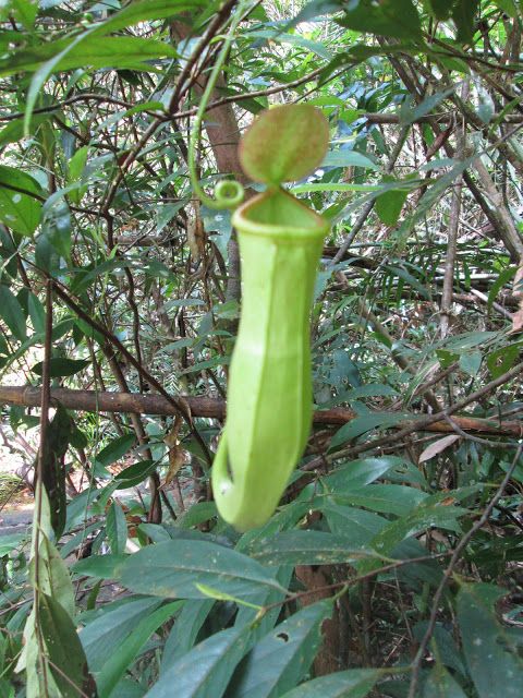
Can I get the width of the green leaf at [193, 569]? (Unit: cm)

Edge to edge, the green leaf at [193, 569] spans 3.3 cm.

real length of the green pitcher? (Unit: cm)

Taking its longest dimension, the green pitcher measures about 17.0 cm.

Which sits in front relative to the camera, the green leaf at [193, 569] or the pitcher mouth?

Looking at the green leaf at [193, 569] and the pitcher mouth, the camera sits closer to the pitcher mouth.

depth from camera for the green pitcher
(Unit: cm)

By my estimate, the green pitcher is 32.9 cm from the camera.

